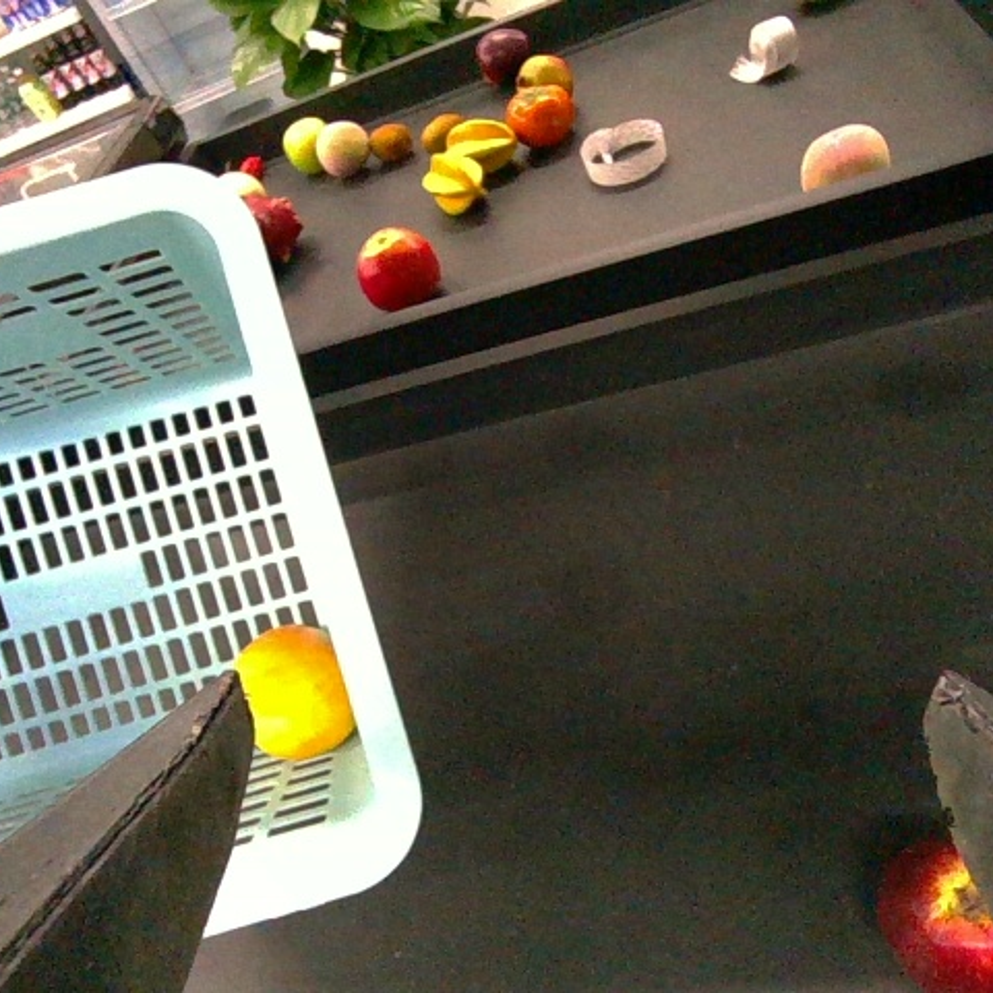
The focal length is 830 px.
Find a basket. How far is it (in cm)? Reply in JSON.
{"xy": [87, 518], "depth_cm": 50.1}
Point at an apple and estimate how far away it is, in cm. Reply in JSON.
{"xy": [396, 267], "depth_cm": 93.4}
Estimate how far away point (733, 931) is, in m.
0.448
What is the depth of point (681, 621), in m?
0.584
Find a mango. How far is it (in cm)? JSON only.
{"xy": [294, 689], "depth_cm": 40.4}
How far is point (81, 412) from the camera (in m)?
0.491
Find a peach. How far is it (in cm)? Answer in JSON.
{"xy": [843, 156], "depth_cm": 76.4}
